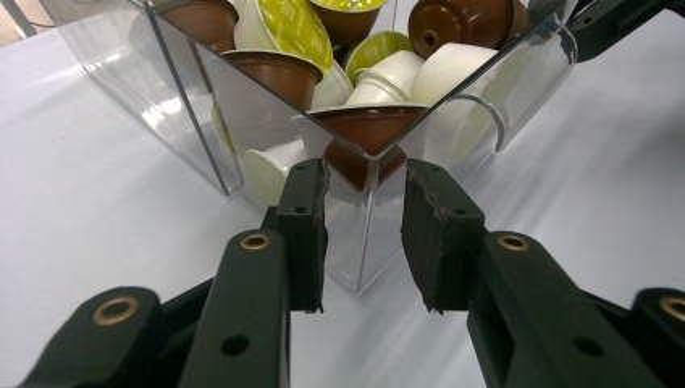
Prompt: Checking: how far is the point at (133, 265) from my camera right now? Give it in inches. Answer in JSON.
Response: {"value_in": 7.1}

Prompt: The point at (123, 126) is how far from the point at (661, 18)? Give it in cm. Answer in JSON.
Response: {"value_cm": 48.5}

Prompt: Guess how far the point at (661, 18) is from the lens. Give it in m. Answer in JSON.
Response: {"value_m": 0.337}

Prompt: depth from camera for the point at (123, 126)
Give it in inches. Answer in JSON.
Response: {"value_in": 9.6}

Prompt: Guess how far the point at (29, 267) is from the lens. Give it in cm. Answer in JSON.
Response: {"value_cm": 18.0}

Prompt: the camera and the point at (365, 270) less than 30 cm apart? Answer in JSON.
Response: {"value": true}

